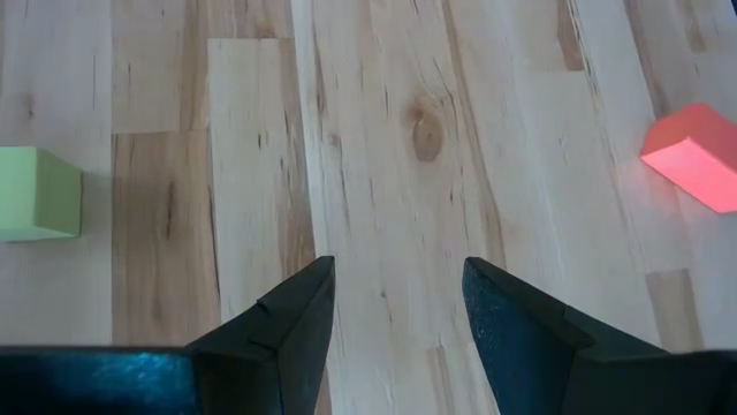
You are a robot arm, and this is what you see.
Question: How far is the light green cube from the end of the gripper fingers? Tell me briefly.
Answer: My estimate: 13.7 centimetres.

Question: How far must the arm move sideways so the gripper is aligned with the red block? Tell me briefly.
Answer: It's 16.6 centimetres right.

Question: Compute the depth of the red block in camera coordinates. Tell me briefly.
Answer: It's about 19.9 centimetres away.

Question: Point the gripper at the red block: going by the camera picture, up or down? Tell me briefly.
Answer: Go up.

